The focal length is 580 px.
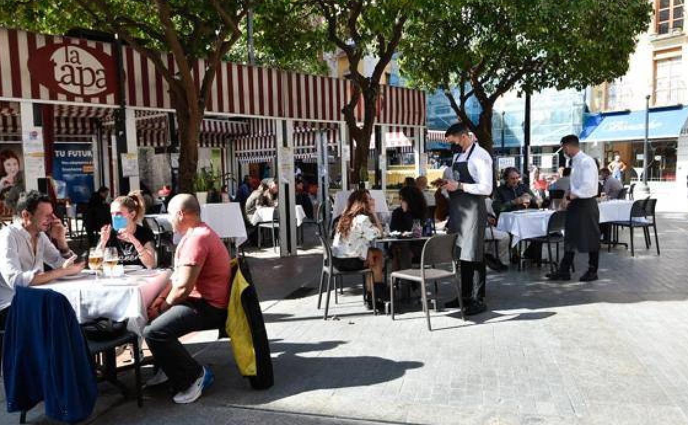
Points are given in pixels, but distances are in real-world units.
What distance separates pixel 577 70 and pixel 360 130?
6.81m

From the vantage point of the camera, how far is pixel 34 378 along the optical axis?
3419 mm

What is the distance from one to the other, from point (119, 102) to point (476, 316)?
5944mm

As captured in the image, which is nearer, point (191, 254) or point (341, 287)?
point (191, 254)

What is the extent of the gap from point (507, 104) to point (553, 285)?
1239 inches

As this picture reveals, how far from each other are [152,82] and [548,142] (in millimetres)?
29208

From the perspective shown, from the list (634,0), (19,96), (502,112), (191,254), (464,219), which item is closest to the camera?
(191,254)

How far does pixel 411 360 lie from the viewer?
4.66 meters

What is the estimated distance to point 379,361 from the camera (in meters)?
4.64

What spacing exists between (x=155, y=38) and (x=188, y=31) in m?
1.59

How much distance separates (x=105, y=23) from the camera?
27.9 feet

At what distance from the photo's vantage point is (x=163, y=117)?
14.1 meters

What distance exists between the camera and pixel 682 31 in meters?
26.5

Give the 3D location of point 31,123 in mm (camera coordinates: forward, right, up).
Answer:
(7541, -4126, 1166)

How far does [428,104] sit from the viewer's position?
4040cm

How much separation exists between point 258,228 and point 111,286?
816 cm

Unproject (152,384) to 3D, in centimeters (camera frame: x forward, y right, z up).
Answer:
(419, -141, -126)

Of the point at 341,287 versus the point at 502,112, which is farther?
the point at 502,112

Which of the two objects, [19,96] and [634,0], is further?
[634,0]

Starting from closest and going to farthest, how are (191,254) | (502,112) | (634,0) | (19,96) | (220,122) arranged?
1. (191,254)
2. (19,96)
3. (634,0)
4. (220,122)
5. (502,112)

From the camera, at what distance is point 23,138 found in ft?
24.1

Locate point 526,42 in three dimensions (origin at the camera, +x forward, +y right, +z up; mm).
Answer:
(13804, 4329, 4031)

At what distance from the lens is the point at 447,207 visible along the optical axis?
883 cm
